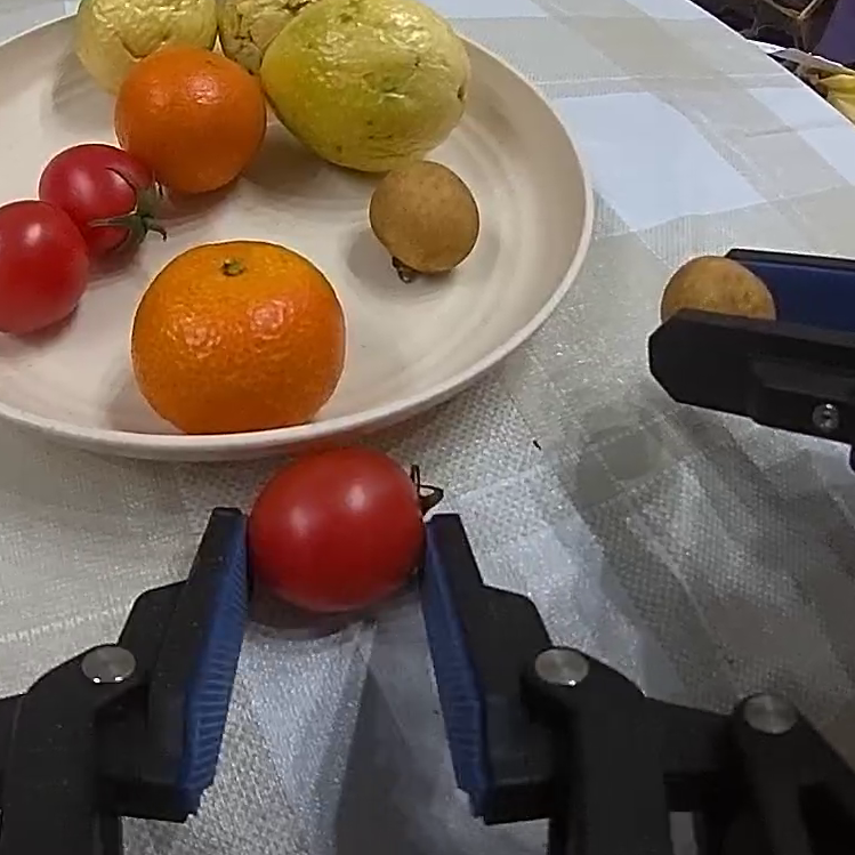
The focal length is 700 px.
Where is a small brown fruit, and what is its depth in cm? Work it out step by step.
Pixel: (425, 217)
Edges: (396, 169), (455, 267)
Span in the image = √((455 - 396)² + (267 - 169)²) = 114 px
Physical span ≈ 3.0 cm
Depth = focal length × physical span / span in the image = 700 × 3.0 / 114 = 18.4 cm
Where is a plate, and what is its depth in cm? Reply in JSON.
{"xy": [444, 330], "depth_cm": 17.9}
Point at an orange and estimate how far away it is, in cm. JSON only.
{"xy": [191, 117], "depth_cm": 17.9}
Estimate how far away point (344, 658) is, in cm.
13.4
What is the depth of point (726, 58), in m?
0.339
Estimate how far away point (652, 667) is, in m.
0.130
